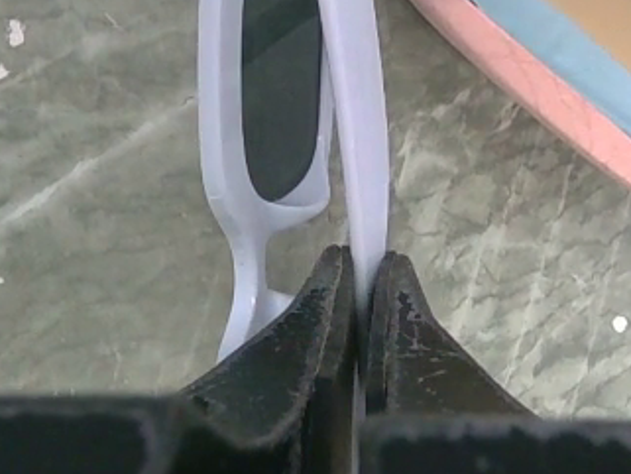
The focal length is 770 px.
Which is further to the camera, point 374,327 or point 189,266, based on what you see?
point 189,266

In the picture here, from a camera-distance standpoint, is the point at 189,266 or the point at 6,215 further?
the point at 189,266

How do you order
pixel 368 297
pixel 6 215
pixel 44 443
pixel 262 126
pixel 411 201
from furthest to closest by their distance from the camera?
pixel 411 201 → pixel 6 215 → pixel 262 126 → pixel 368 297 → pixel 44 443

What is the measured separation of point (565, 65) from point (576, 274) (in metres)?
0.081

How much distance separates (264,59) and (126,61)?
0.094 meters

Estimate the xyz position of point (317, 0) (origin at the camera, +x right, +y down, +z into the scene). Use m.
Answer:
(0.000, -0.045, 0.143)

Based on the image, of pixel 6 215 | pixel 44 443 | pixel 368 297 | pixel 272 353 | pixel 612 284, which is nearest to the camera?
pixel 44 443

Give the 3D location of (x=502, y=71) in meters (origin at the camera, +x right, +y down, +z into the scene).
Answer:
(0.054, -0.048, 0.216)

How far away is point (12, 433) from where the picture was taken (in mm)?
36

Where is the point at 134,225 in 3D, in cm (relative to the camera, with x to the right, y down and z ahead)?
(-5.0, -0.4, 22.4)

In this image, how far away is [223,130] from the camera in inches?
5.25

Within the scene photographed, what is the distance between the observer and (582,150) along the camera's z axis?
23.6 cm

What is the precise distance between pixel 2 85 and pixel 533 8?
0.169m

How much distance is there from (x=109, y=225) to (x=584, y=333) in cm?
18.3

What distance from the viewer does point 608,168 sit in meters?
0.237

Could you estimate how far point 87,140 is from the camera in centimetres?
21.7

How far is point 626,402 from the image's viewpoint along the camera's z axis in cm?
30.6

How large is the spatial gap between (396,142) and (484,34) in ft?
0.188

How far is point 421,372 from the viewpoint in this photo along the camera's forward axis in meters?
0.087

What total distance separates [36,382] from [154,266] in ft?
0.139

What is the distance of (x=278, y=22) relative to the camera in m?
0.138

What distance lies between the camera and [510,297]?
27.9cm

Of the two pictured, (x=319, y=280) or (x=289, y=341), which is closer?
(x=289, y=341)
